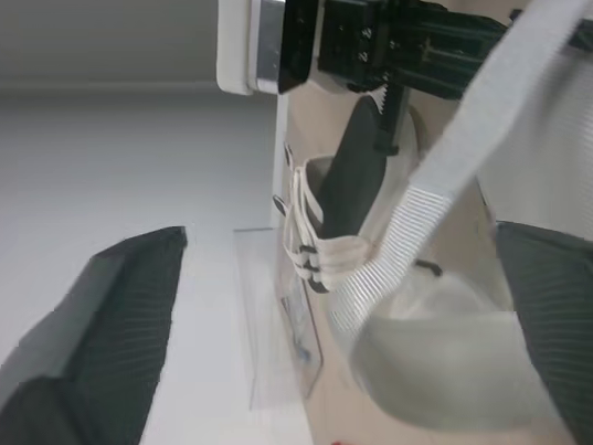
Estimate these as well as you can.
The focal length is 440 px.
> Which is the far one, the point at (518, 230) or the point at (430, 36)? Answer in a sentence.
The point at (430, 36) is further away.
> Which is the far one, the point at (389, 104) or the point at (355, 260)? Answer in a sentence.
The point at (355, 260) is further away.
> Which is the far one, the point at (549, 307) or the point at (278, 89)? Answer in a sentence.
The point at (278, 89) is further away.
> Depth reading at the point at (327, 27) in cm? Tell me briefly.
Around 19.1cm.
